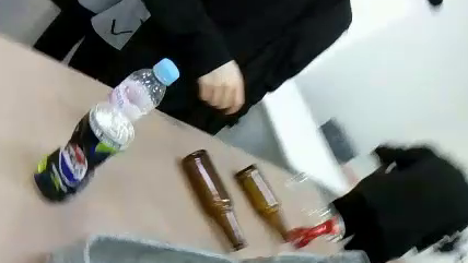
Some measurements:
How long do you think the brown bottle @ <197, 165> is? 191 millimeters.
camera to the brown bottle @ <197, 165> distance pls 698 millimeters.
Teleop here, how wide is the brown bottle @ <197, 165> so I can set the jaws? 50 millimeters.
